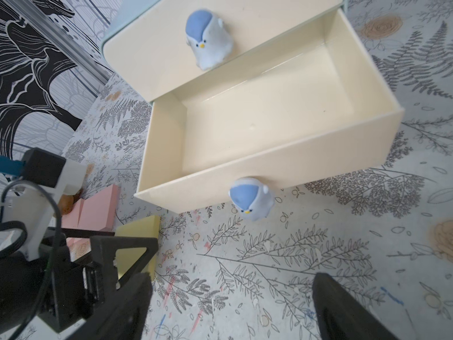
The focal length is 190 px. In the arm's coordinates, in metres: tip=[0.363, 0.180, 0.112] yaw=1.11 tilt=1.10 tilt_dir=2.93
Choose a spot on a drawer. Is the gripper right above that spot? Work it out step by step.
Drawer: at (293, 116)
Going straight down, the gripper lands at: (281, 295)
Error right in the picture: about 0.043 m
Error up in the picture: about 0.122 m
Picture right, in the arm's axes = (cos(yaw), sin(yaw)) = (cos(1.11), sin(1.11)) = (0.445, 0.896)
Picture up, in the arm's axes = (-sin(yaw), cos(yaw)) = (-0.896, 0.445)
Move = error right * picture right + error up * picture up = 0.043 * (0.445, 0.896) + 0.122 * (-0.896, 0.445) = (-0.090, 0.093) m
Goal = tip + move = (0.363, 0.180) + (-0.090, 0.093) = (0.273, 0.273) m
Length of the move = sqrt((-0.090)^2 + 0.093^2) = 0.129 m
Lined up (within 0.02 m)? 0.129 >= 0.02, so no
